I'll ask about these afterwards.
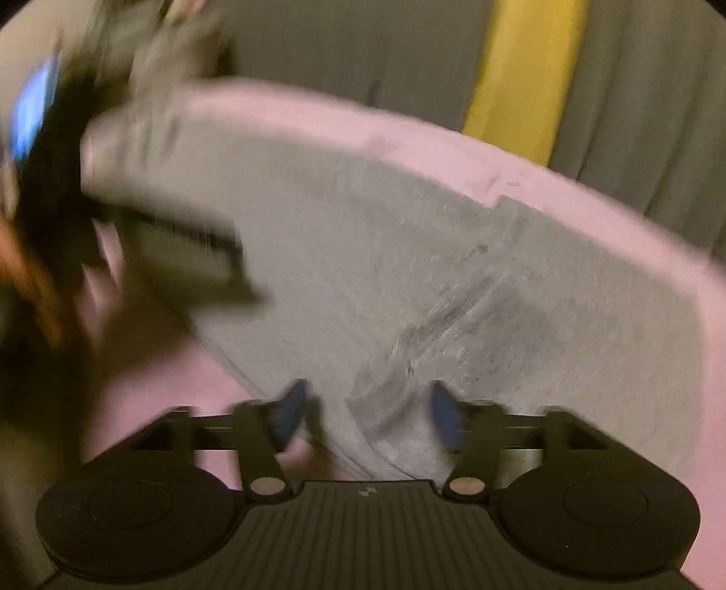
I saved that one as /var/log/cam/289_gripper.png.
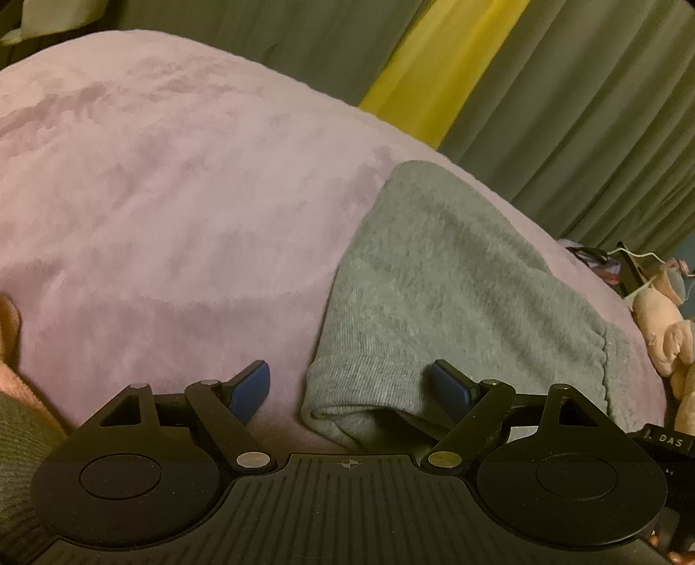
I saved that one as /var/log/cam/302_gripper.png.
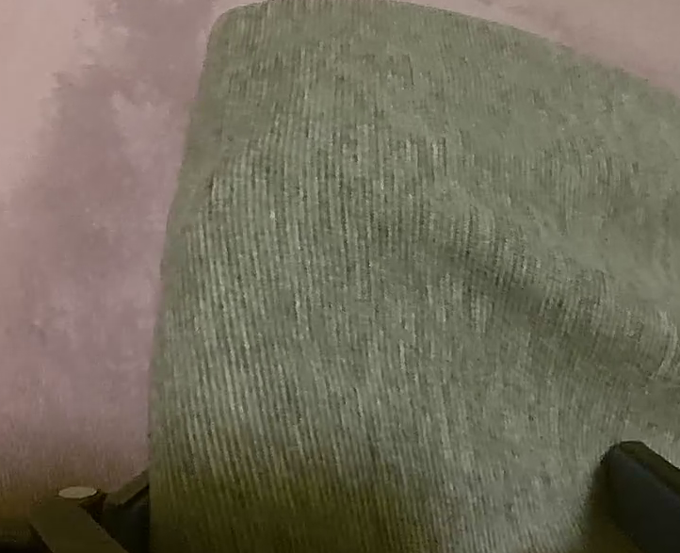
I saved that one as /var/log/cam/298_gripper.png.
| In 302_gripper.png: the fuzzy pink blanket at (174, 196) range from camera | 0.211 metres |
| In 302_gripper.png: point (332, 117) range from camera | 0.381 metres |
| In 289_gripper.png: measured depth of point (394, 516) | 0.050 metres |
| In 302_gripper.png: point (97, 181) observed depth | 0.181 metres |
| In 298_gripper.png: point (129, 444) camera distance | 0.143 metres |
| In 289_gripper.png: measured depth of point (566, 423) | 0.077 metres |
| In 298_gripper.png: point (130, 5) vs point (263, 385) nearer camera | point (263, 385) |
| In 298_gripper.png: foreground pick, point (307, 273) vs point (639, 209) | point (307, 273) |
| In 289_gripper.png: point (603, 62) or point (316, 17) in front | point (603, 62) |
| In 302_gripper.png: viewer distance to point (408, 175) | 0.255 metres |
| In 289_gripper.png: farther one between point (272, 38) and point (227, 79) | point (227, 79) |
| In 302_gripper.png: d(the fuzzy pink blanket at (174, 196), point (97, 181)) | 0.068 metres |
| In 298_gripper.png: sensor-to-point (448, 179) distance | 0.133 metres |
